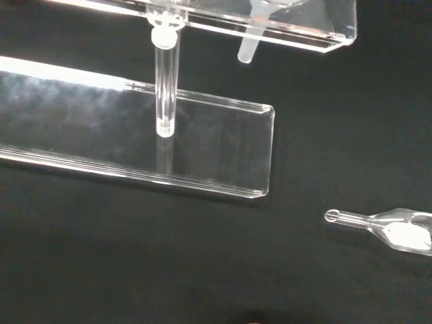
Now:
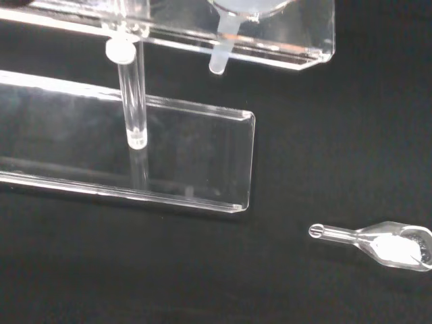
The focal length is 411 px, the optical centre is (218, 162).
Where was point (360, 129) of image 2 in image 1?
[373, 123]
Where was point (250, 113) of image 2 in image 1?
[270, 107]
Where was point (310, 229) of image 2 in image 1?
[326, 214]
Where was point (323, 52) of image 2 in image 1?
[346, 36]
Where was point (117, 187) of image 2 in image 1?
[146, 172]
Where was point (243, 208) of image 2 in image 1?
[263, 193]
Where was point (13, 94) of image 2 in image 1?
[51, 86]
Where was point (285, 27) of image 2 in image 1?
[312, 14]
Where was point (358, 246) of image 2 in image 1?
[371, 230]
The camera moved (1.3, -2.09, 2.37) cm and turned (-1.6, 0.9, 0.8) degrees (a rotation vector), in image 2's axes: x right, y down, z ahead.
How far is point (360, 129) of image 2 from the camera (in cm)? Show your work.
Match in image 1: (373, 123)
Lens distortion: small
Corrected for the turn = (373, 123) rotated by (1.6, -0.9, -0.8) degrees = (366, 110)
Disparity in y = 110 - 129 = -19 px
Pixels from centre = 110 - 162 = -52 px
Depth = (focal length × move down - pixels from centre × move ahead) / disparity = (411 × (-2.09) - (-52) × 2.37) / (-19) = (-858.99 - (-123.24)) / (-19) = -735.75 / (-19) = 38.7 cm
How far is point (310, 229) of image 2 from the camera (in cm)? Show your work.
Match in image 1: (326, 214)
Lens distortion: small
Corrected for the turn = (326, 214) rotated by (1.6, -0.9, -0.8) degrees = (319, 201)
Disparity in y = 201 - 229 = -28 px
Pixels from centre = 201 - 162 = 39 px
Depth = (focal length × move down - pixels from centre × move ahead) / disparity = (411 × (-2.09) - 39 × 2.37) / (-28) = (-858.99 - 92.43) / (-28) = -951.42 / (-28) = 34.0 cm
